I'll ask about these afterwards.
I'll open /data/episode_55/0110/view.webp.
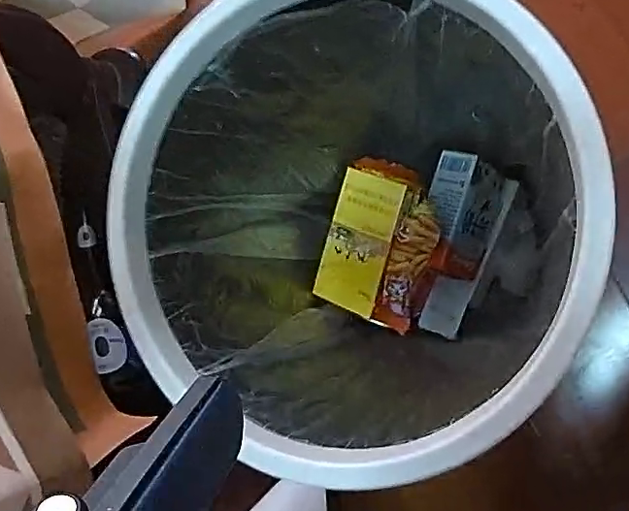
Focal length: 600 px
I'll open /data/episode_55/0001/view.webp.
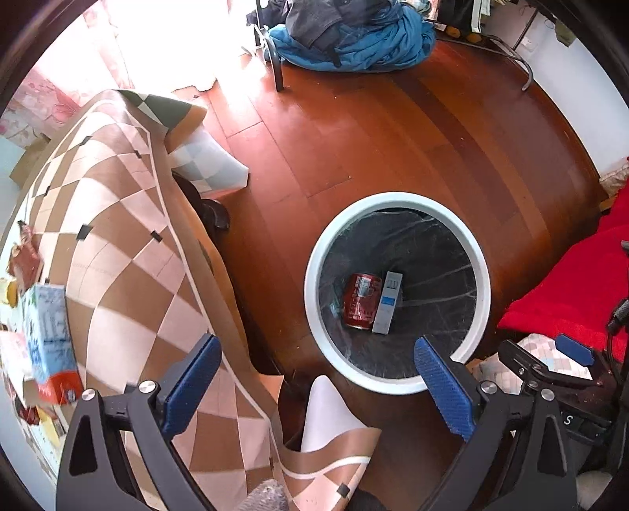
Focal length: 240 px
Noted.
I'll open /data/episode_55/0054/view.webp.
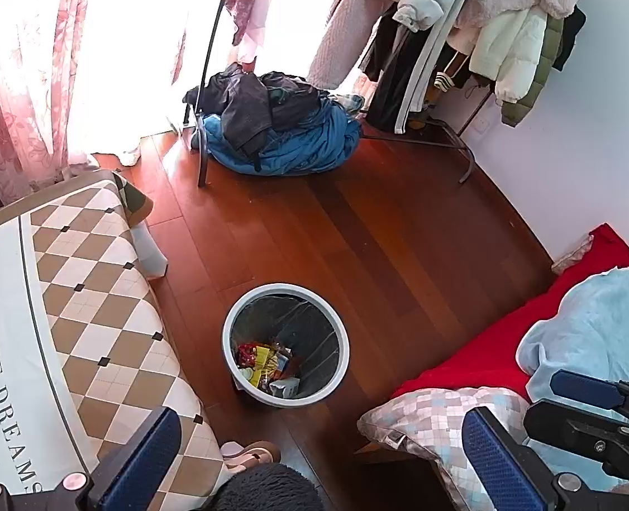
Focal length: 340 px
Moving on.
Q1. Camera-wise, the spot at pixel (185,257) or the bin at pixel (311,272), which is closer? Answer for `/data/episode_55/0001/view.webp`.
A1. The spot at pixel (185,257)

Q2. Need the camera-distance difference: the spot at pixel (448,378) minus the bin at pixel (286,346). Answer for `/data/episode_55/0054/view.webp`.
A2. -18.5 cm

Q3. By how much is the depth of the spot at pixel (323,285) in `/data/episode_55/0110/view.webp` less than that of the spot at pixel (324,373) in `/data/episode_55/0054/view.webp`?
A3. 23.2 cm

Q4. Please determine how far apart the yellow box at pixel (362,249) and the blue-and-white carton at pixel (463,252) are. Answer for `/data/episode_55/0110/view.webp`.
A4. 7.3 cm

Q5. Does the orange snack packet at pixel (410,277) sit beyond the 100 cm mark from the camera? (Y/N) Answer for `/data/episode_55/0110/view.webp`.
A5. N

